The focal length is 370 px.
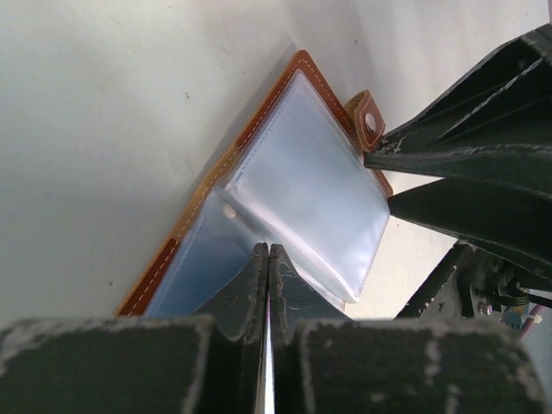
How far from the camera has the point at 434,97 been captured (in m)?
0.257

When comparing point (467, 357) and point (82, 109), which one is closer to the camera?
point (467, 357)

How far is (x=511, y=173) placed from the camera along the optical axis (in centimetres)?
12.3

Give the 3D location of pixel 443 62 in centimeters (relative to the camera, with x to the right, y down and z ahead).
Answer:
(12.0, -10.4, 26.6)

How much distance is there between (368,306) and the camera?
0.213 metres

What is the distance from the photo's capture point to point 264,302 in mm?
95

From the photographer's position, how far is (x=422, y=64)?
9.65 inches

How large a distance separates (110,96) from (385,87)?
15.8 centimetres

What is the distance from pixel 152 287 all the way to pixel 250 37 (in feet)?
0.349

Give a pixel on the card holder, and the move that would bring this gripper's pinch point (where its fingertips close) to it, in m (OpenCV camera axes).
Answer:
(310,181), offset (0.018, -0.030, 0.016)

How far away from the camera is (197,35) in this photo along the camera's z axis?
13.7cm

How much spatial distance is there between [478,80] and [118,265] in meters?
0.161

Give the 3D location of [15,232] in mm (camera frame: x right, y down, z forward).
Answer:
(-72, 7, 102)

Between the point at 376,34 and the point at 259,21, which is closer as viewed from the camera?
the point at 259,21

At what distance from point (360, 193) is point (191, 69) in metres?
0.100

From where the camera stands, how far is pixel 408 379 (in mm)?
30

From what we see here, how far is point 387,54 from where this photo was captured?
21.9 cm

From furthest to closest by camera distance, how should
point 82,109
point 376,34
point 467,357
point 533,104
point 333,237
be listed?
point 376,34 > point 333,237 > point 533,104 > point 82,109 > point 467,357
